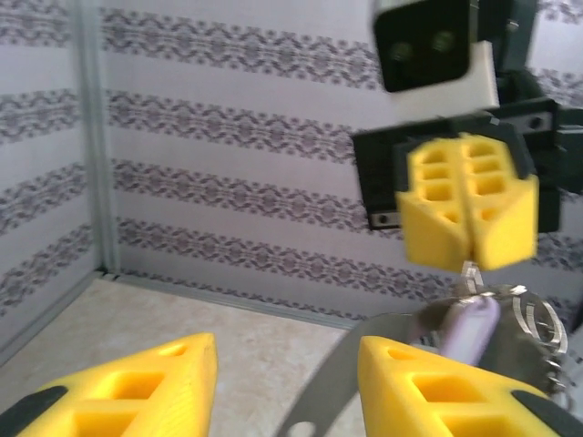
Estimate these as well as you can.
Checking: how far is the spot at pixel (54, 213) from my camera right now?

The spot at pixel (54, 213) sits 25.6 inches from the camera.

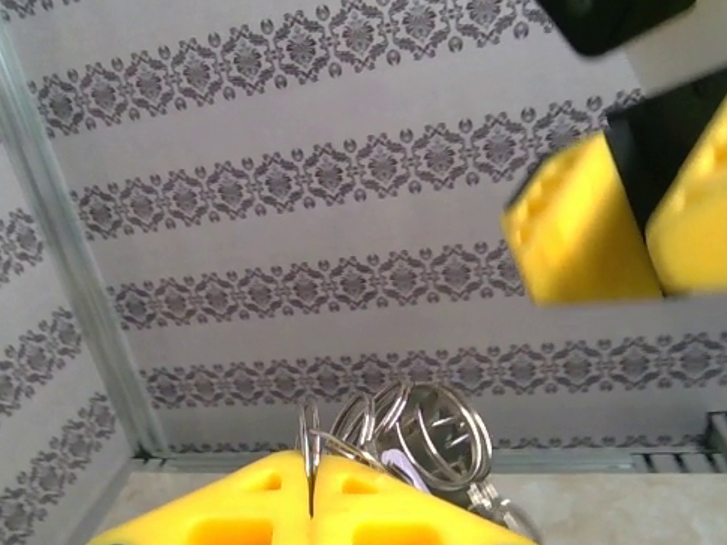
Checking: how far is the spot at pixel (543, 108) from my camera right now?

The spot at pixel (543, 108) sits 23.0 inches from the camera.

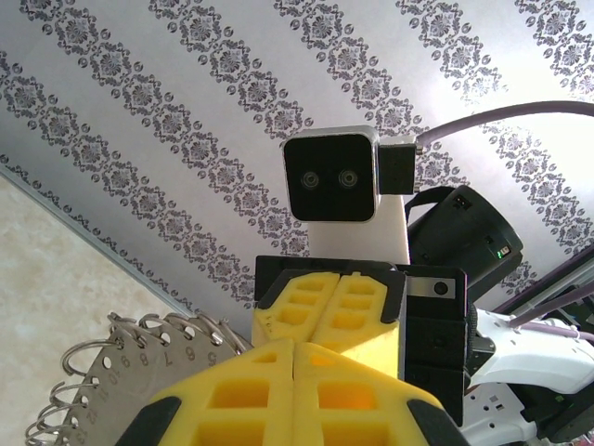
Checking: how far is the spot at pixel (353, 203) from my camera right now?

The spot at pixel (353, 203) sits 6.7 inches from the camera.

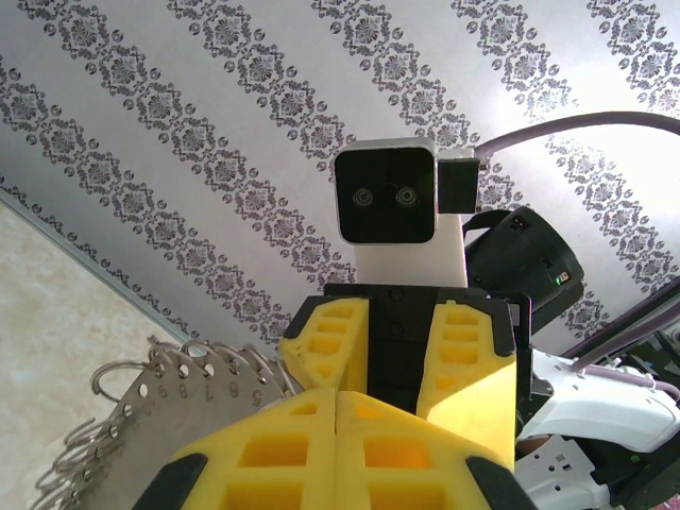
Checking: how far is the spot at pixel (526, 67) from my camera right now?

The spot at pixel (526, 67) sits 22.3 inches from the camera.

